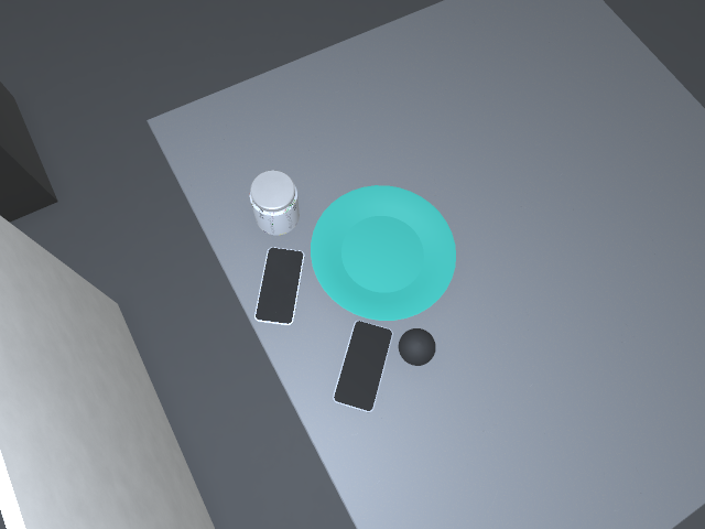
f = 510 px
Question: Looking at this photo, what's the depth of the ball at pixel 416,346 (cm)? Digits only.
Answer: 83.6

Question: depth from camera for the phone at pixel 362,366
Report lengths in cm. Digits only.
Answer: 87.4

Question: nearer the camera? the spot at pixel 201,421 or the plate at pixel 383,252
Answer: plate at pixel 383,252

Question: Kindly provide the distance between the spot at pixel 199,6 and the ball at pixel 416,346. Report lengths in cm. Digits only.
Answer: 194.2

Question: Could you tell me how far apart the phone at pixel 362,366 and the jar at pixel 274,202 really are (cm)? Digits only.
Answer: 31.7

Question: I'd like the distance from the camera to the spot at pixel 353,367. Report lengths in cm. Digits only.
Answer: 87.2

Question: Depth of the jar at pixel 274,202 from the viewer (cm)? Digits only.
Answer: 86.5

